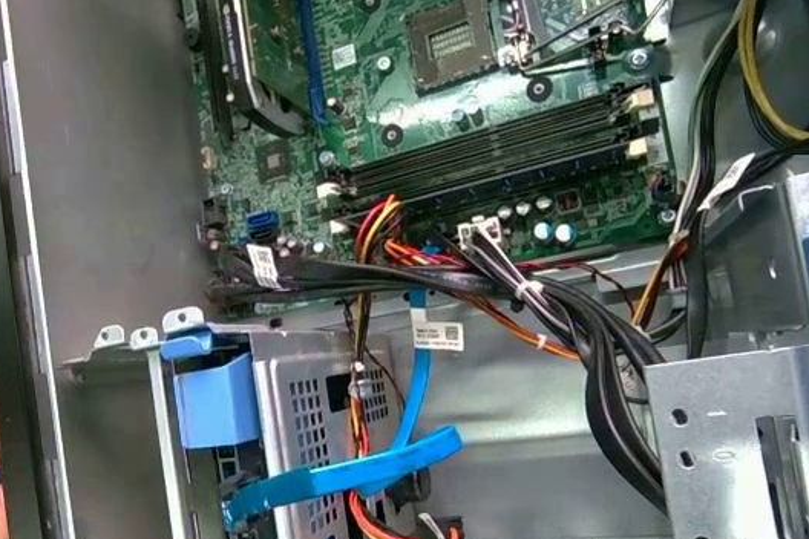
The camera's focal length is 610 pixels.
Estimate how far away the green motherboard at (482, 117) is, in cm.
33.1
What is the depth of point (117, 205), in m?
0.299
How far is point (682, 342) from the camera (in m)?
0.251
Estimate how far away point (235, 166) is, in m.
0.363
